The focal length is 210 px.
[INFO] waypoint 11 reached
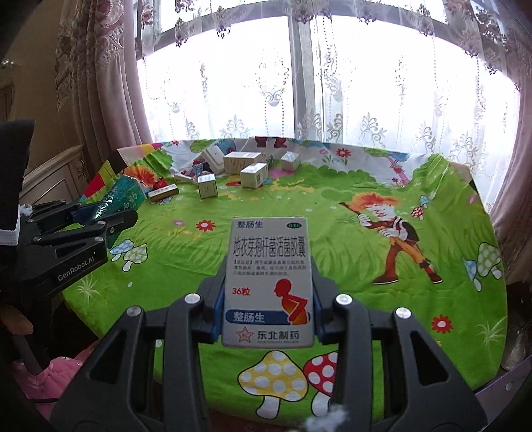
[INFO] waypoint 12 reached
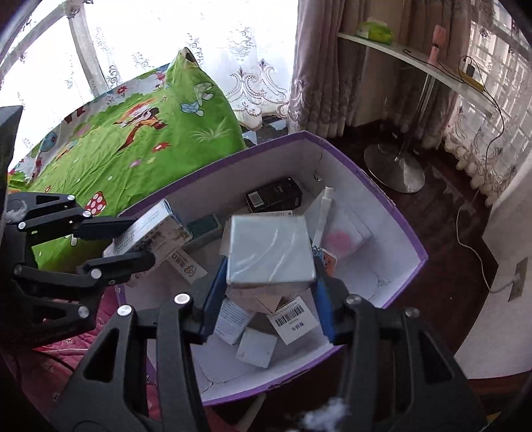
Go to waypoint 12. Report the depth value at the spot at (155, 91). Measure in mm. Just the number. 487
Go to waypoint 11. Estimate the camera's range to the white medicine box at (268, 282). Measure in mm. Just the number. 86
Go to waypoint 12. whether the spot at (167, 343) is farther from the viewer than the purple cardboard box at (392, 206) Nope
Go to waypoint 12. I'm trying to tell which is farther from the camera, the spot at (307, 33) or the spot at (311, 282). spot at (307, 33)
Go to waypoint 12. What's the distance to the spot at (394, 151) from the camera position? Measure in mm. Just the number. 1139
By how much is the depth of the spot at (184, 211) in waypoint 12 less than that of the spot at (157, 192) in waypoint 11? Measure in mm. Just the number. 171
